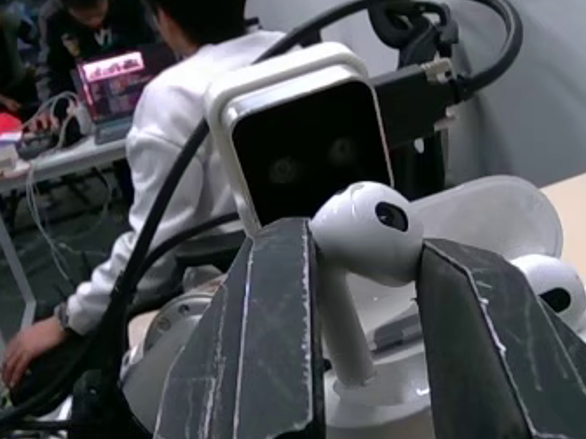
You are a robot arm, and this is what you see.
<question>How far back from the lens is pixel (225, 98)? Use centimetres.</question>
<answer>It's about 18.3cm away.</answer>
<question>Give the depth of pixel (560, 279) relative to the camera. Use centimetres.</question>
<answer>The depth is 13.8cm.</answer>
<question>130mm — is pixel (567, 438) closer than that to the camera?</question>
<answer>yes</answer>
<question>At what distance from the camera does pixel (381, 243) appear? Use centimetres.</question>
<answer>9.7cm, roughly.</answer>
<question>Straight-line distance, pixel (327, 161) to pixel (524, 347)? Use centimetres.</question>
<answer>12.1cm</answer>
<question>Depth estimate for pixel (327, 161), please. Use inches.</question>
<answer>It's roughly 7.3in from the lens.</answer>
